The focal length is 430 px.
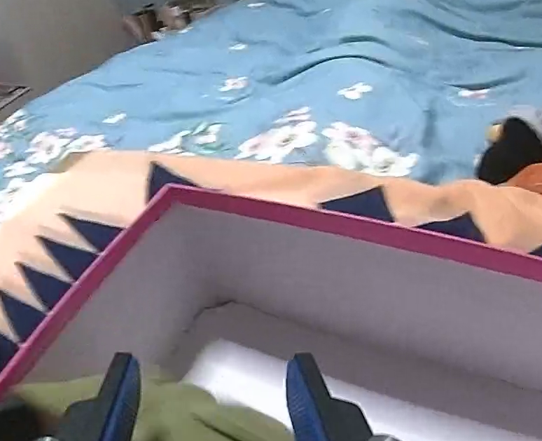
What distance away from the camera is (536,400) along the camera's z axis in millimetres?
207

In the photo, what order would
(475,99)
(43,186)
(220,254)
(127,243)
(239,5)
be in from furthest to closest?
1. (239,5)
2. (475,99)
3. (43,186)
4. (220,254)
5. (127,243)

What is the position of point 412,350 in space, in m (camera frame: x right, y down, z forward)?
(0.087, 0.075, 0.240)

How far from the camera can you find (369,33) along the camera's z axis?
983mm

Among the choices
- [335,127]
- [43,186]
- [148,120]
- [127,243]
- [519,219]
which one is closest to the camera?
[127,243]

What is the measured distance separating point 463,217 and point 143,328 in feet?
0.86

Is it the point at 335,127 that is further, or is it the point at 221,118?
the point at 221,118

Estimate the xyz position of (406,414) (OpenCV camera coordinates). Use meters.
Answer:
(0.082, 0.109, 0.223)

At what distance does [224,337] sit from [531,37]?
128.3 centimetres

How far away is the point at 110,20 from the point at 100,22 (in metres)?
0.08

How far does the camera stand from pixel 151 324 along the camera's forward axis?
0.25m

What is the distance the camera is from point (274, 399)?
0.24 m

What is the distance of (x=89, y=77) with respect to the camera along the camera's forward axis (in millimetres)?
1148

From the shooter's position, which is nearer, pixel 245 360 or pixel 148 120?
pixel 245 360

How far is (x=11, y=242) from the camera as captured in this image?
0.43 meters

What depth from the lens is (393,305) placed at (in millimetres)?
222

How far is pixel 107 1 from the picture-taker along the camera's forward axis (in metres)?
2.38

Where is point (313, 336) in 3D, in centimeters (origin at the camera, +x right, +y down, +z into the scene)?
(2.9, 7.5, 27.2)

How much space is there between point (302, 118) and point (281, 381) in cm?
47.6

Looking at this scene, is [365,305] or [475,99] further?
[475,99]

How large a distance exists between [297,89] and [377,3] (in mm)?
577

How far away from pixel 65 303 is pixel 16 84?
244.8 centimetres

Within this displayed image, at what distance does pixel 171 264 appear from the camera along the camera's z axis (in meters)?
0.26
